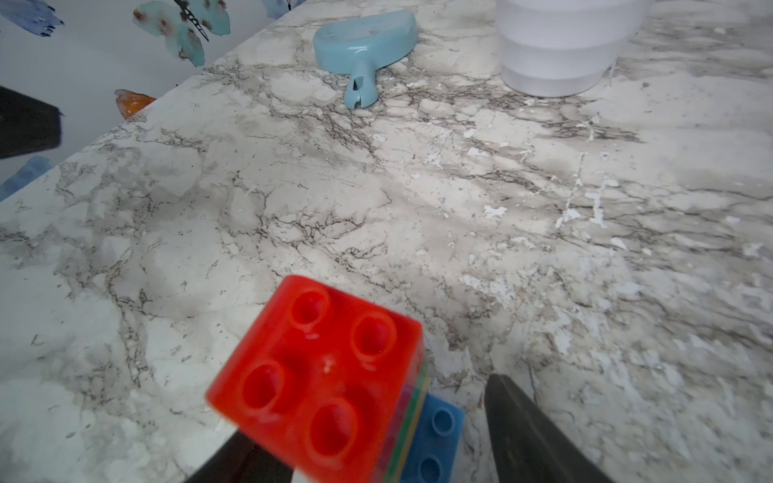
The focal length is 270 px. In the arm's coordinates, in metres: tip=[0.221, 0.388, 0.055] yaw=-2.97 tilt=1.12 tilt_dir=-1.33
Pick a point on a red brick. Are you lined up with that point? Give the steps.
Red brick: pixel (318, 376)
Where the gripper would land if lowered straight down: (390, 394)
Offset right in the image ≈ -0.012 m
Offset up in the image ≈ -0.002 m
Image right, in the arm's axes = (cos(yaw), sin(yaw)) = (cos(-2.97), sin(-2.97)) = (-0.985, -0.171)
Image up, in the arm's axes = (-sin(yaw), cos(yaw)) = (0.171, -0.985)
Move = offset right * image right + offset up * image up = -0.012 * (-0.985, -0.171) + (-0.002) * (0.171, -0.985) = (0.011, 0.004) m
Target = tip + move = (0.221, 0.388) + (0.011, 0.004) = (0.232, 0.392) m
Distance to move = sqrt(0.011^2 + 0.004^2) = 0.012 m
Lined up (within 0.02 m)? 0.012 < 0.02, so yes
